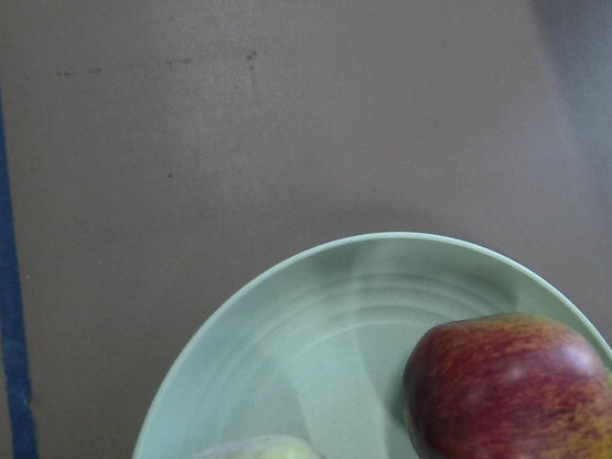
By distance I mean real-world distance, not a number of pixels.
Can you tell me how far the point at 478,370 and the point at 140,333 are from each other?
0.476 feet

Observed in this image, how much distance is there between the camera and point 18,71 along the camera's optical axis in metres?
0.245

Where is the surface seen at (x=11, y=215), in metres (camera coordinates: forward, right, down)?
(0.233, -0.134, -0.006)

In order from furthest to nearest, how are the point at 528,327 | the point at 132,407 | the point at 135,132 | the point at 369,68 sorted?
the point at 369,68 > the point at 135,132 > the point at 132,407 > the point at 528,327

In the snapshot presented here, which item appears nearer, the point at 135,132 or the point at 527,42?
the point at 135,132

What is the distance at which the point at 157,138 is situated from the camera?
249 mm

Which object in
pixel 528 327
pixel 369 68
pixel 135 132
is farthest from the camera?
pixel 369 68

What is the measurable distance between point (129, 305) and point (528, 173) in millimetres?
214

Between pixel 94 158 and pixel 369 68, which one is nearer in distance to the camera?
pixel 94 158

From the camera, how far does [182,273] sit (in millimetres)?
239

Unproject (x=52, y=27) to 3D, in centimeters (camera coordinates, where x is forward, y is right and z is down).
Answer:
(25.2, -12.5, -10.0)

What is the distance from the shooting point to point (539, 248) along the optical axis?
0.267 metres

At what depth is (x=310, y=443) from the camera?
22.7 cm

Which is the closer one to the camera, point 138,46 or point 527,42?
point 138,46

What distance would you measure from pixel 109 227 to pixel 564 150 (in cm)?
24.1

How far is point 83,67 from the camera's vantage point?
0.820 ft

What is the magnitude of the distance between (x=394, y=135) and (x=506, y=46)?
8.8 centimetres

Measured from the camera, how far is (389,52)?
275 mm

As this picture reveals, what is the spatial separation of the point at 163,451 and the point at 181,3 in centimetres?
21.4

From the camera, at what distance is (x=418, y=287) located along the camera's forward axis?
24.2 centimetres

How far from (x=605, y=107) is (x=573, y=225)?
0.244 feet

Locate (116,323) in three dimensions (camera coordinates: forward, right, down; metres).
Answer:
(0.231, -0.086, 0.043)

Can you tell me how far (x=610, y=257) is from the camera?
27.2 cm
